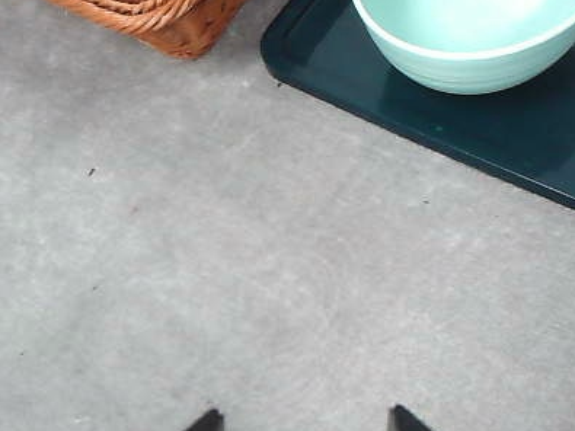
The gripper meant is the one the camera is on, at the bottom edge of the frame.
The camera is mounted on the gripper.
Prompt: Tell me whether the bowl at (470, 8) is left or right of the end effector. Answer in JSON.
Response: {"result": "right"}

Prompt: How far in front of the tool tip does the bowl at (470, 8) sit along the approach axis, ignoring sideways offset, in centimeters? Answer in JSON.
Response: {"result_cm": 28.4}

